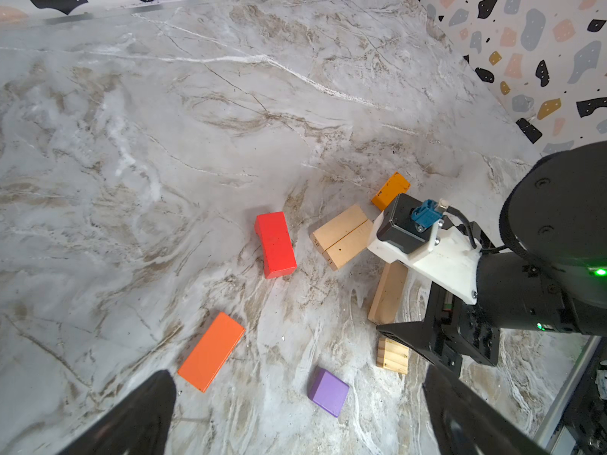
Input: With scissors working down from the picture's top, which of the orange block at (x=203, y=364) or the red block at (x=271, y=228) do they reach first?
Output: the red block
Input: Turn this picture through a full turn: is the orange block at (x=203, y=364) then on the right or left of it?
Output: left
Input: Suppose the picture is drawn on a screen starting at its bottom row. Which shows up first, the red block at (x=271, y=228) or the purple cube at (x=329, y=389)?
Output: the purple cube
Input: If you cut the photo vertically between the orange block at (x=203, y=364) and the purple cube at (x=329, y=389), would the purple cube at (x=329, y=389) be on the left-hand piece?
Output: no
